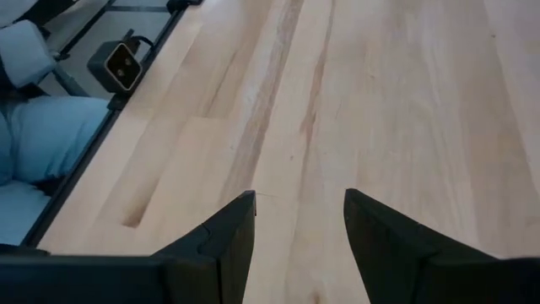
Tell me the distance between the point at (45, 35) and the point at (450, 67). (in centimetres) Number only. 277.0
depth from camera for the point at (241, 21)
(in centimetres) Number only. 39.8
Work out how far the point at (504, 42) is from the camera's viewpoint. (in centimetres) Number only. 31.1
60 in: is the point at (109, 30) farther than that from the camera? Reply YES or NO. YES
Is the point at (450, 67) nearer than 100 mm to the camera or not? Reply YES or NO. NO
